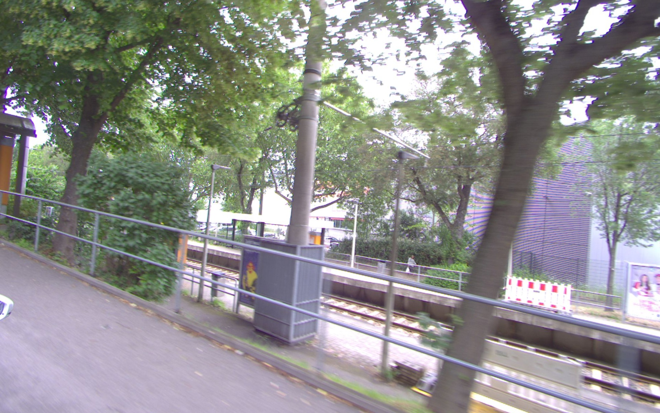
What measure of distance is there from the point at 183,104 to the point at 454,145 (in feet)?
16.7

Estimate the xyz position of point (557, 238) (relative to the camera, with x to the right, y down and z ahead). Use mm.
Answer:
(17943, 1715, 26997)

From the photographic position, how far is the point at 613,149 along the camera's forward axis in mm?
5002

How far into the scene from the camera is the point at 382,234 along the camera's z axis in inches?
1385

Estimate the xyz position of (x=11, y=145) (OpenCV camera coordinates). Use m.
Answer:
(-7.67, -1.63, 8.12)

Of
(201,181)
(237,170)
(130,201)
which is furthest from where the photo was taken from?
(201,181)

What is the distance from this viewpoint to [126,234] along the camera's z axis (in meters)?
5.32

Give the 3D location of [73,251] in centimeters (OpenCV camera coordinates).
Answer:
(-536, 70, 704)

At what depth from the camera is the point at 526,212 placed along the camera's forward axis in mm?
2922

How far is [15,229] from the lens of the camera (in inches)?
299

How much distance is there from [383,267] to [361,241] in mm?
14600

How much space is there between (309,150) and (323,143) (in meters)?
25.8

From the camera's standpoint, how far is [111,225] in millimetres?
5754

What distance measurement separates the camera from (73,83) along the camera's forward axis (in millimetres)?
7039

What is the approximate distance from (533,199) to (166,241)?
536 centimetres

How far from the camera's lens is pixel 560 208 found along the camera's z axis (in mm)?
26882

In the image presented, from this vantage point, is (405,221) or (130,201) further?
(405,221)

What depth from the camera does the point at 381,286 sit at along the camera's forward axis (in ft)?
53.3

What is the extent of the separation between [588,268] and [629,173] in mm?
24585

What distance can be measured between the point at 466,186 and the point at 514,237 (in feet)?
75.0

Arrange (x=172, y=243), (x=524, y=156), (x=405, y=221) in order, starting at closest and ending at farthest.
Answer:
(x=524, y=156) → (x=172, y=243) → (x=405, y=221)

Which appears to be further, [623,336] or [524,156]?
[623,336]

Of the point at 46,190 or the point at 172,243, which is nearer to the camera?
the point at 172,243
